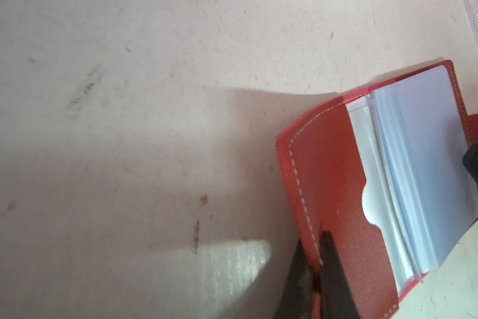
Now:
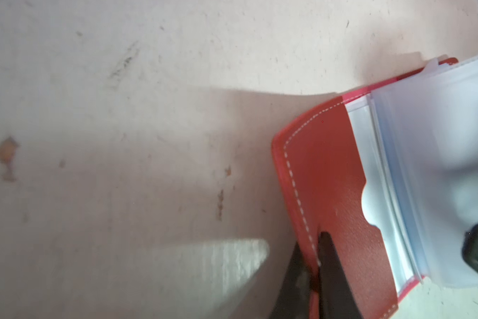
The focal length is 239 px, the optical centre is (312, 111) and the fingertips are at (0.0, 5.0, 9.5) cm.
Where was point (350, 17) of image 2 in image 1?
[334, 28]
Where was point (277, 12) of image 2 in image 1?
[256, 27]
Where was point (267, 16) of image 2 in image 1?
[245, 31]
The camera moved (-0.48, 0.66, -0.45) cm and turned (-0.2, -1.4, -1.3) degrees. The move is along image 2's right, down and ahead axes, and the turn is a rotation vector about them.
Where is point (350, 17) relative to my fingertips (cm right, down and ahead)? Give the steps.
Match in image 1: (334, 28)
Lens distortion: small
With the camera's turn undone = (334, 28) rotated by (0.2, 1.4, 1.3) degrees = (342, 27)
Parallax in y = 27 - 17 = 10 px
Pixels from centre = 27 - 111 = -84 px
Depth = (focal length * move down - pixels from centre * move ahead) / parallax = (239 * 0.66 - (-84) * (-0.45)) / 10 = (157.74 - 37.8) / 10 = 119.94 / 10 = 12.0 cm
Right of the camera ≈ 1.9 cm
Down from the camera ≈ -4.4 cm
From the fingertips = (right, down, depth) - fingertips = (1.9, -4.4, 12.0) - (0.0, 5.0, 9.5) = (1.9, -9.4, 2.5) cm
Between the fingers? no
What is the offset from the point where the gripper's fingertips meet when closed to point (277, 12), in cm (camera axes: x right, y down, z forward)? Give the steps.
Match in image 1: (256, 27)
Lens distortion: small
With the camera's turn undone = (256, 27) rotated by (0.2, 1.4, 1.3) degrees = (264, 25)
Parallax in x = 264 - 277 = -13 px
Pixels from centre = 264 - 312 = -48 px
Depth = (focal length * move right - pixels from centre * move ahead) / parallax = (239 * (-0.48) - (-48) * (-0.45)) / (-13) = (-114.72 - 21.6) / (-13) = -136.32 / (-13) = 10.5 cm
Right of the camera ≈ -1.6 cm
Down from the camera ≈ -4.1 cm
From the fingertips = (right, down, depth) - fingertips = (-1.6, -4.1, 10.5) - (0.0, 5.0, 9.5) = (-1.6, -9.1, 1.0) cm
Between the fingers? no
